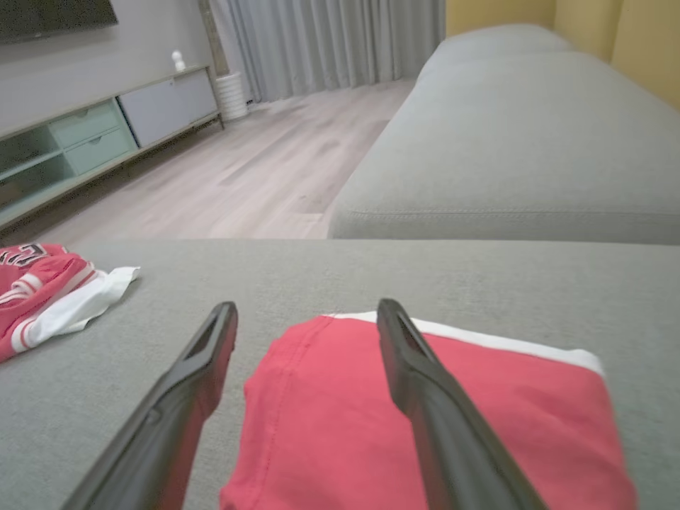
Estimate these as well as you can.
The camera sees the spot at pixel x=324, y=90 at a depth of 3.6 m.
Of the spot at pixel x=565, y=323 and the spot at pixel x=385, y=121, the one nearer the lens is the spot at pixel x=565, y=323.
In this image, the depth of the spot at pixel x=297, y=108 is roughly 3.1 m.
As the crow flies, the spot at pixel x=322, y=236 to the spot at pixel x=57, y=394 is 1.0 m.
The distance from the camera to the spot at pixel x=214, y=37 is 3.0 m.
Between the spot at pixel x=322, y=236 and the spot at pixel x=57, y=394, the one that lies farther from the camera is the spot at pixel x=322, y=236.
